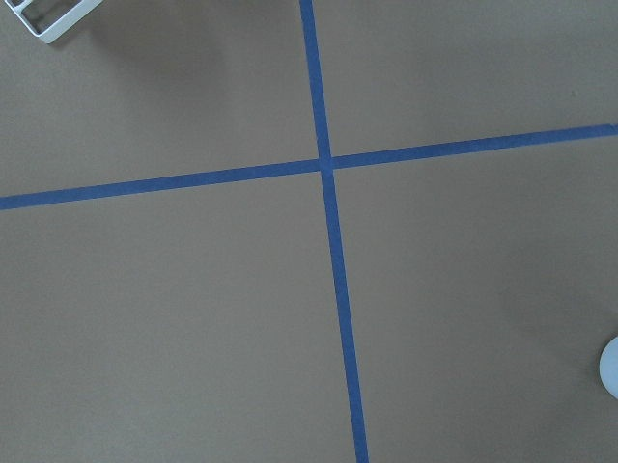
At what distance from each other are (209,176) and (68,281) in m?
0.140

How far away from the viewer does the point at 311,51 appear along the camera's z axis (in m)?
0.355

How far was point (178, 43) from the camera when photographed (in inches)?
13.89

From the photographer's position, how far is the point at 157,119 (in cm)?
35.4

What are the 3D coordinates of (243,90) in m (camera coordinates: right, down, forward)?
(-0.052, -0.114, 0.355)

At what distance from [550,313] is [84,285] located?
376 mm

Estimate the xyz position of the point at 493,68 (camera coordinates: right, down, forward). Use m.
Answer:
(0.147, -0.132, 0.358)

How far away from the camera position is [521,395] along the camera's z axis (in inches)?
14.42

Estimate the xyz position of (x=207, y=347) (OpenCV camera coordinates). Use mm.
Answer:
(-82, 91, 360)

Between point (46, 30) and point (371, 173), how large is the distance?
27.3cm

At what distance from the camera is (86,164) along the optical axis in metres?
0.354

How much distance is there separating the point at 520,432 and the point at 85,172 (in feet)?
1.343

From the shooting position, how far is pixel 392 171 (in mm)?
359

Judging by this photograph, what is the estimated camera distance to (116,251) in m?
0.356

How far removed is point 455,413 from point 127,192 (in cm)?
31.8

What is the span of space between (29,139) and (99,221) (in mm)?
85

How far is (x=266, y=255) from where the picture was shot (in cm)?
35.9

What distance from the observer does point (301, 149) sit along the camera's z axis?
0.357m
